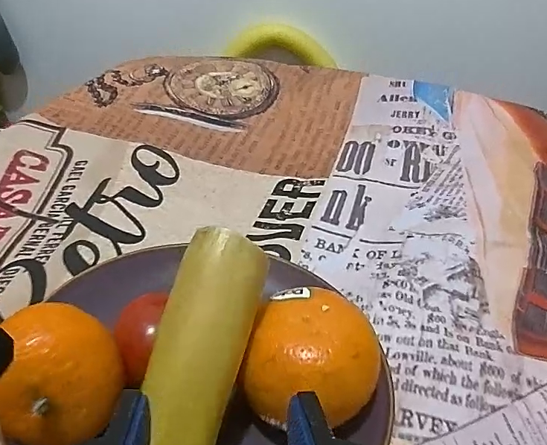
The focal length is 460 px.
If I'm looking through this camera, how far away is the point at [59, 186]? 38.9 centimetres
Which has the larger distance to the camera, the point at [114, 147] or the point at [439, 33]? the point at [439, 33]
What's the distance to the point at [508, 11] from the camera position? 102.2 centimetres
